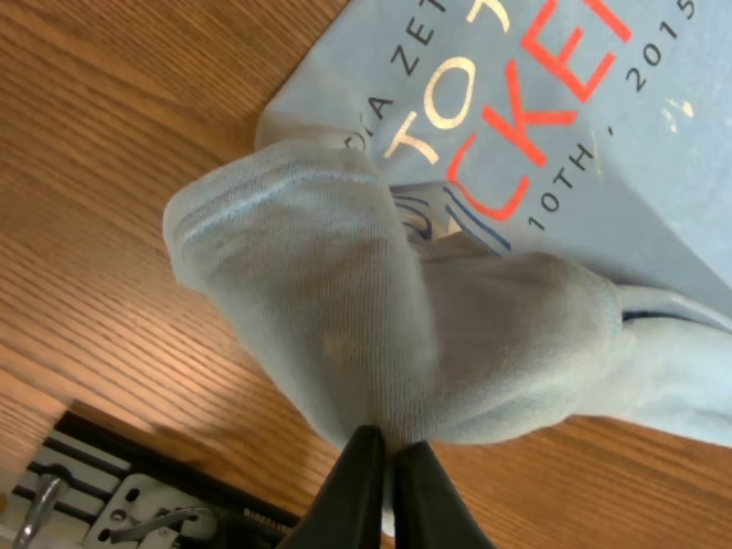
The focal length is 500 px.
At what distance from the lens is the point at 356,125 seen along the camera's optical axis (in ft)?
0.937

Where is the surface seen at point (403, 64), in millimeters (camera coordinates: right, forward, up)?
(22, 280, 119)

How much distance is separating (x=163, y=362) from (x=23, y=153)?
14.2cm

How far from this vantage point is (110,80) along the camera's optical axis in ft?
0.888

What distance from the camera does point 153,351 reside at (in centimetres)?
31.8

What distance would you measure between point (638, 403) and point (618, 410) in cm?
1.7

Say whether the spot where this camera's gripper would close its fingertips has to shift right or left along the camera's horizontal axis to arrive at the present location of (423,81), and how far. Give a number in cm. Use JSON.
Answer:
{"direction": "right", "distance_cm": 2.9}

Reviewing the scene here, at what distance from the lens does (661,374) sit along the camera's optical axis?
35.7 centimetres

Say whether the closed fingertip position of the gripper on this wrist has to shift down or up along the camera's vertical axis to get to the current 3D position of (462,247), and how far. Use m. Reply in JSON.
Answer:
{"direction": "up", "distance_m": 0.051}

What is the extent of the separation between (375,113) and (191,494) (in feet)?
0.870

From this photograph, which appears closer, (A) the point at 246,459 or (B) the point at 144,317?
(B) the point at 144,317

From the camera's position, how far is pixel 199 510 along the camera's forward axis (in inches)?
12.85

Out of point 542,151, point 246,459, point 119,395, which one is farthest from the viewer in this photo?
point 246,459

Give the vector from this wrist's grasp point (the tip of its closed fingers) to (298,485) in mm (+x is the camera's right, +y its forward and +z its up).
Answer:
(-52, 263, -118)

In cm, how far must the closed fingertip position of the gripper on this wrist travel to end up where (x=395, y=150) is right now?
22.4

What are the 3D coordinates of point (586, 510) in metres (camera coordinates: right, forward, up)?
(0.181, 0.394, -0.193)

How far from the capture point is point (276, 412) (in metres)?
0.339

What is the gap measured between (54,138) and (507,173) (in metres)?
0.259

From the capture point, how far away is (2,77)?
26.5 cm

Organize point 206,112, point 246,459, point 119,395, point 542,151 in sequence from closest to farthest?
point 206,112
point 542,151
point 119,395
point 246,459

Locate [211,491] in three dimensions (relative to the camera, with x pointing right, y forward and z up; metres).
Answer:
(-0.101, 0.329, -0.143)

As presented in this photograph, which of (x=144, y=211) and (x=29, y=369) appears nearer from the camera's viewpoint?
(x=144, y=211)

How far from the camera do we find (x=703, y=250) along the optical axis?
33.6cm

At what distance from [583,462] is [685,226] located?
19.5 centimetres

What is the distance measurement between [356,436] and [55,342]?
29.2 centimetres

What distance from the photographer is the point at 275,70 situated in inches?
10.90

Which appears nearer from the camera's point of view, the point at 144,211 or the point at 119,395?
the point at 144,211
